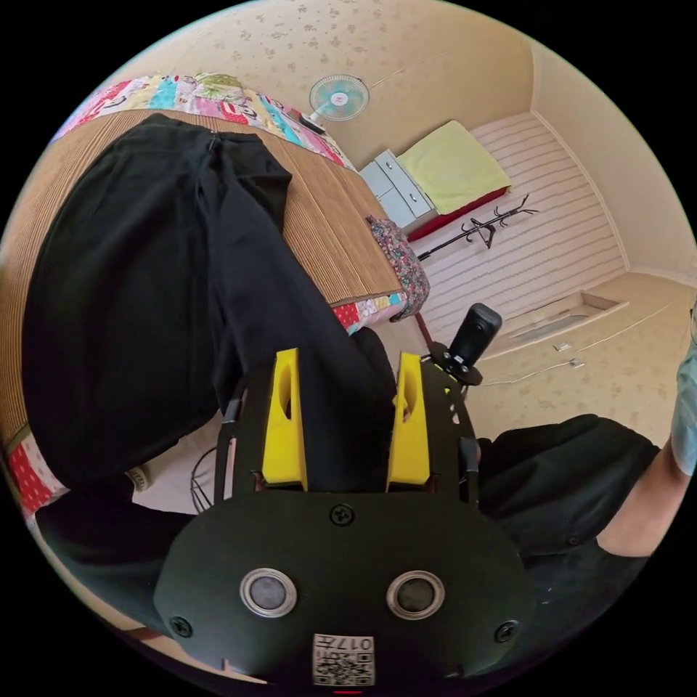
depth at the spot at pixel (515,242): 169 cm.
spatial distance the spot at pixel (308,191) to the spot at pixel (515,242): 248 cm.
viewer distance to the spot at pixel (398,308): 83 cm.
